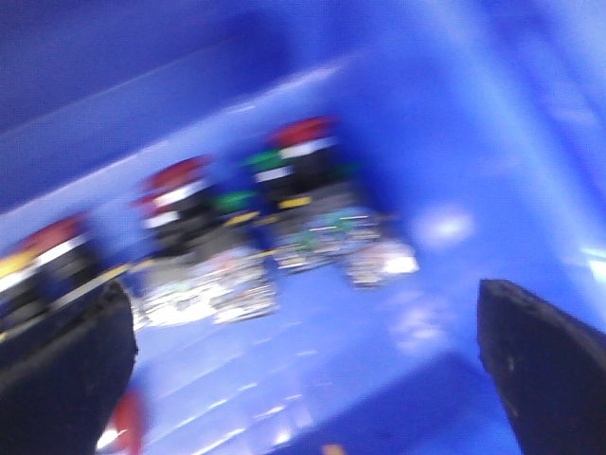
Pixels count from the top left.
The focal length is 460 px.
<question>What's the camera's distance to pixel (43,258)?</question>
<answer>The depth is 261mm.</answer>
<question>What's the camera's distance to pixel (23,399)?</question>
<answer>The depth is 67mm.</answer>
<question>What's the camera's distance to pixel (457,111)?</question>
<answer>The depth is 188mm.</answer>
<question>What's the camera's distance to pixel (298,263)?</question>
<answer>The depth is 283mm.</answer>
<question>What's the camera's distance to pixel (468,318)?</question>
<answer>The depth is 296mm.</answer>
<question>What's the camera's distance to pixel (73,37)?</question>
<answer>The depth is 230mm.</answer>
